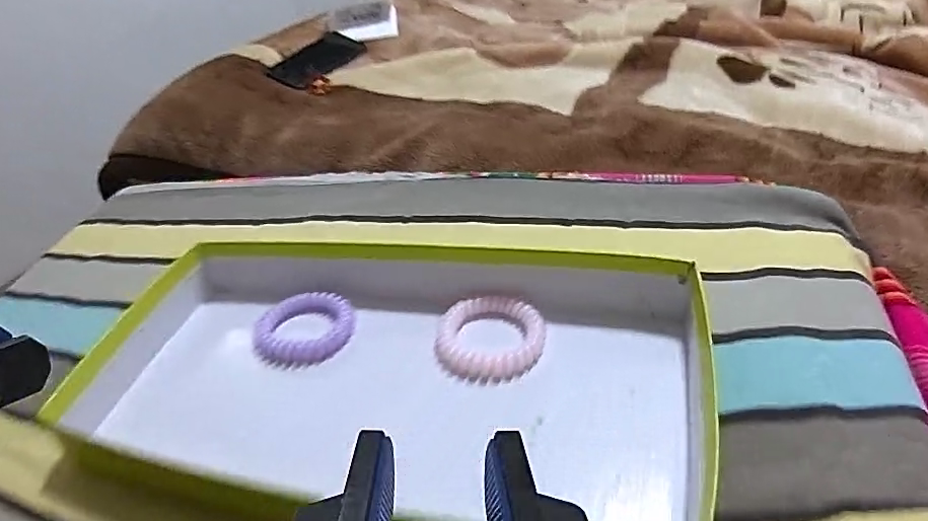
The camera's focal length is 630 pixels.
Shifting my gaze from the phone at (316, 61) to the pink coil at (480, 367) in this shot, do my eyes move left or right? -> Right
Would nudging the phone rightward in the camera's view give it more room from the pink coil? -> No
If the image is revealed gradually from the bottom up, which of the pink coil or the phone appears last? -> The phone
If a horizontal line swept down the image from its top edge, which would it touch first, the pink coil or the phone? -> The phone
